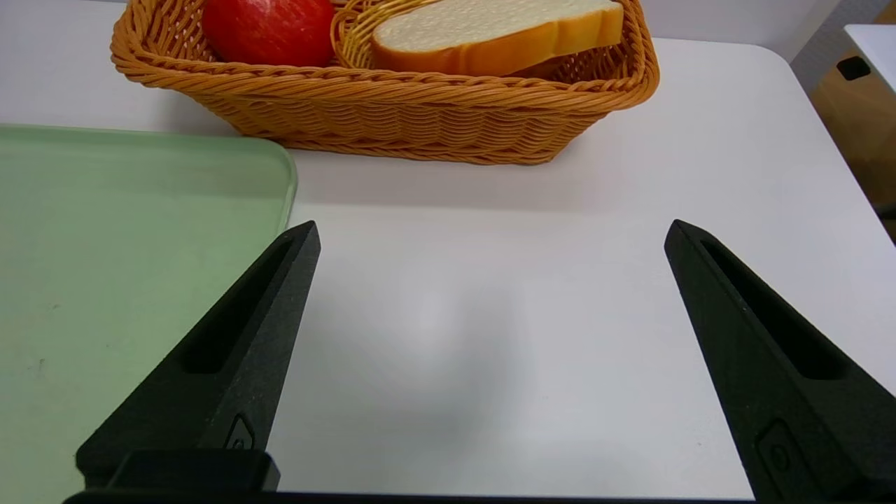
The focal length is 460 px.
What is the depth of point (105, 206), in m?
0.28
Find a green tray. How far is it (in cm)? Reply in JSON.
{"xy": [106, 245], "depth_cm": 26.9}
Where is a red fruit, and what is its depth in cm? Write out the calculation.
Pixel: (269, 27)
Edges: (203, 33), (330, 33)
Size in the image = 330 − 203 = 127 px
Physical size ≈ 7.5 cm
Depth = focal length × physical size ÷ size in the image = 460 × 7.5 ÷ 127 = 27.2 cm
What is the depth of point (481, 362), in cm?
24.8
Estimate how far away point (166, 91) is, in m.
0.35
